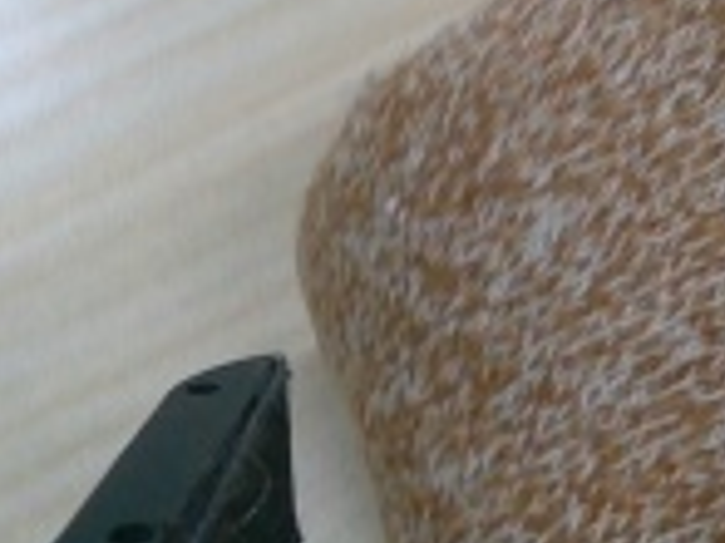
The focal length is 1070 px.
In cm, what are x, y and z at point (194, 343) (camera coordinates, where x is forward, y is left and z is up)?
(16.3, 2.4, -1.1)

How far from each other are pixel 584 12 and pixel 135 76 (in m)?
0.10

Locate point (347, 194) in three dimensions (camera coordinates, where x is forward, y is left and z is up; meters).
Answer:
(0.115, 0.001, 0.008)

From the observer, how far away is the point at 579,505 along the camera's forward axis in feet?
0.34

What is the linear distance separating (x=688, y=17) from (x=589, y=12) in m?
0.01

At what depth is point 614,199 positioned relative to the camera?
10.3 centimetres

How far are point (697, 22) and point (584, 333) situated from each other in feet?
0.12

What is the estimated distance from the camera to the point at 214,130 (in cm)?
18.4

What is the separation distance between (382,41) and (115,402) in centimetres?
7.8

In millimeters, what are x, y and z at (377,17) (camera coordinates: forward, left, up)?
(196, -3, 45)

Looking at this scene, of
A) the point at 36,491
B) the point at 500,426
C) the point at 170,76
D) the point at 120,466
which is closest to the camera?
the point at 120,466

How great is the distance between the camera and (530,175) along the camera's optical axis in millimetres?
104

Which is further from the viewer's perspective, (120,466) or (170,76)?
(170,76)

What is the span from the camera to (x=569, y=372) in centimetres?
11.0

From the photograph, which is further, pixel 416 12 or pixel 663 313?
pixel 416 12

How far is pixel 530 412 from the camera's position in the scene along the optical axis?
0.11 metres

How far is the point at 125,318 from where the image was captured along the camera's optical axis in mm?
166

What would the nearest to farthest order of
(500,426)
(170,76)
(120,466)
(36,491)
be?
(120,466) → (500,426) → (36,491) → (170,76)

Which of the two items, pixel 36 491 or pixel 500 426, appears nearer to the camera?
pixel 500 426

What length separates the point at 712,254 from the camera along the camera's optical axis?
0.10 m

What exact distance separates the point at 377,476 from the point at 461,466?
0.01 meters

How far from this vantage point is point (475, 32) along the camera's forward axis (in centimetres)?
11.4

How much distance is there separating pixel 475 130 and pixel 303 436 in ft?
0.19
